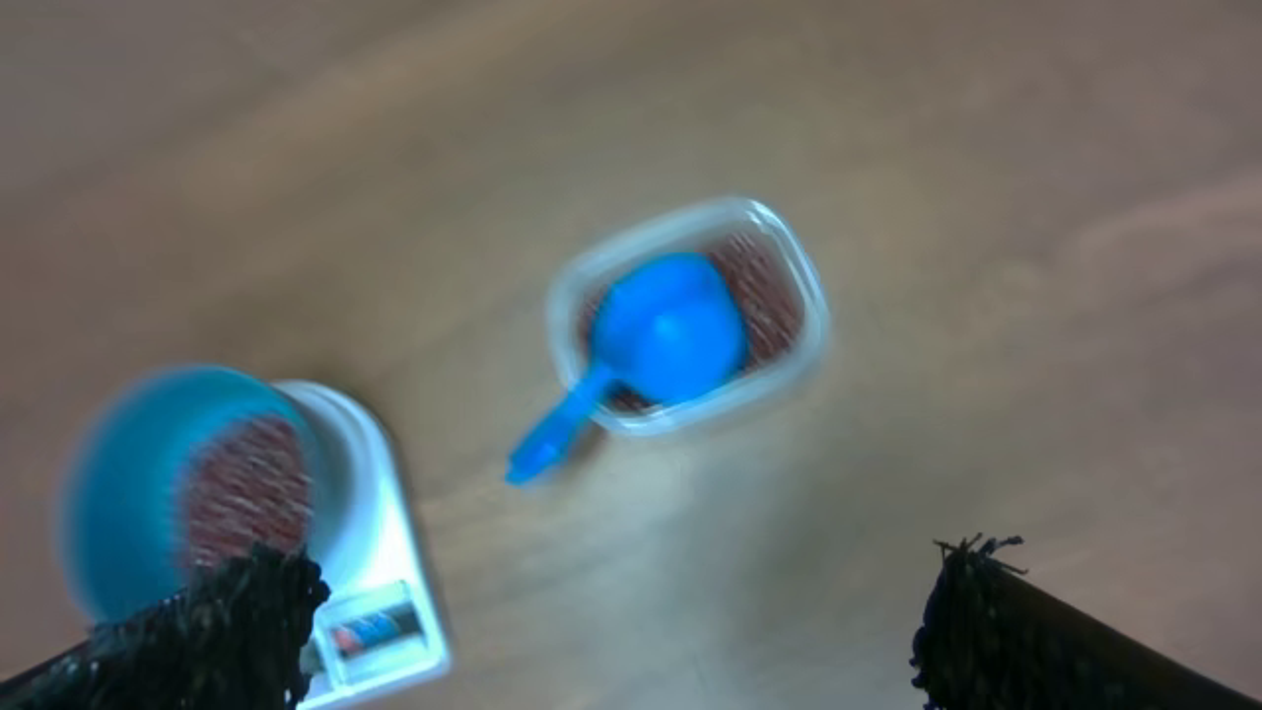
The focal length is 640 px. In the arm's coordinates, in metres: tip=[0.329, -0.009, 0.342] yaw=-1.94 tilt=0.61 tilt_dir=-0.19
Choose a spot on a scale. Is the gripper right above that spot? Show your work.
Scale: at (375, 651)
Going straight down, the gripper lands at: (690, 490)
Offset right in the picture ≈ -0.212 m
Offset up in the picture ≈ -0.109 m
Picture right, in the arm's axes = (cos(yaw), sin(yaw)) = (cos(-1.94), sin(-1.94)) = (-0.361, -0.933)
Picture up, in the arm's axes = (-sin(yaw), cos(yaw)) = (0.933, -0.361)
Move = offset right · picture right + offset up · picture up = -0.212 · (-0.361, -0.933) + (-0.109) · (0.933, -0.361) = (-0.025, 0.237) m
Target = tip + move = (0.329, -0.009) + (-0.025, 0.237) = (0.304, 0.228) m
Length of the move = √((-0.025)² + 0.237²) = 0.238 m
Lined up (within 0.02 m)? 0.238 ≥ 0.02, so no
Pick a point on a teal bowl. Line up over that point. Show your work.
Teal bowl: at (194, 401)
Going straight down, the gripper lands at: (690, 490)
Offset right in the picture ≈ -0.321 m
Offset up in the picture ≈ 0.056 m
Picture right, in the arm's axes = (cos(yaw), sin(yaw)) = (cos(-1.94), sin(-1.94)) = (-0.361, -0.933)
Picture up, in the arm's axes = (-sin(yaw), cos(yaw)) = (0.933, -0.361)
Move = offset right · picture right + offset up · picture up = -0.321 · (-0.361, -0.933) + 0.056 · (0.933, -0.361) = (0.168, 0.279) m
Target = tip + move = (0.329, -0.009) + (0.168, 0.279) = (0.497, 0.270) m
Length of the move = √(0.168² + 0.279²) = 0.326 m
Lined up already (within 0.02 m)? 0.326 ≥ 0.02, so no
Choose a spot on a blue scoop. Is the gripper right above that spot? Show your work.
Blue scoop: at (667, 328)
Going straight down, the gripper lands at: (690, 490)
Offset right in the picture ≈ -0.009 m
Offset up in the picture ≈ 0.095 m
Picture right, in the arm's axes = (cos(yaw), sin(yaw)) = (cos(-1.94), sin(-1.94)) = (-0.361, -0.933)
Picture up, in the arm's axes = (-sin(yaw), cos(yaw)) = (0.933, -0.361)
Move = offset right · picture right + offset up · picture up = -0.009 · (-0.361, -0.933) + 0.095 · (0.933, -0.361) = (0.092, -0.026) m
Target = tip + move = (0.329, -0.009) + (0.092, -0.026) = (0.421, -0.035) m
Length of the move = √(0.092² + (-0.026)²) = 0.096 m
Lined up (within 0.02 m)? 0.096 ≥ 0.02, so no
